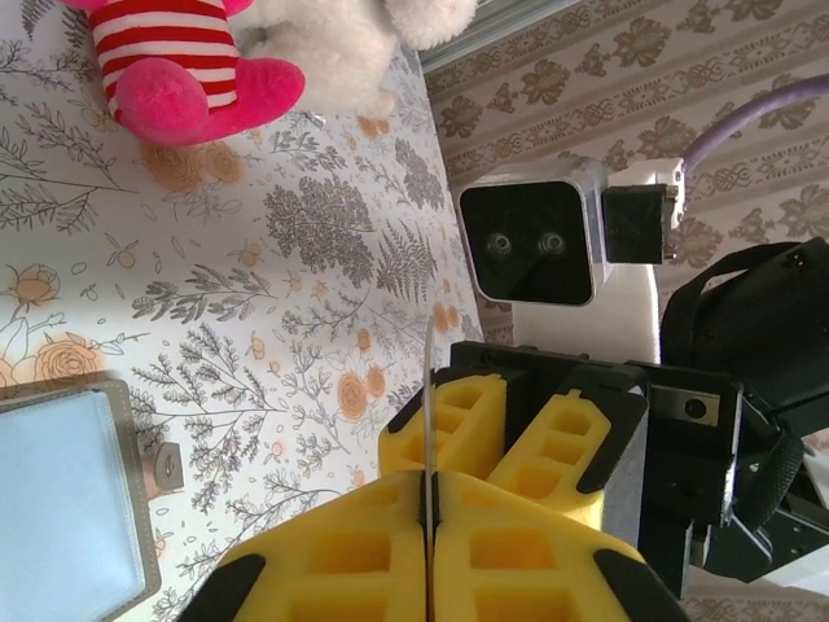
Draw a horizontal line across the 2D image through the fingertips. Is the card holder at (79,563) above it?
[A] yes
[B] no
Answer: B
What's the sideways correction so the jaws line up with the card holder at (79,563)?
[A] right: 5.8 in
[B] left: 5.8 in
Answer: B
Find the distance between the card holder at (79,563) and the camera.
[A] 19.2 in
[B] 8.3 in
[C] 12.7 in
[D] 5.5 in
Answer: B
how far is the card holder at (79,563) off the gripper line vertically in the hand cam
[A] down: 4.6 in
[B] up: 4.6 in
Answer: A
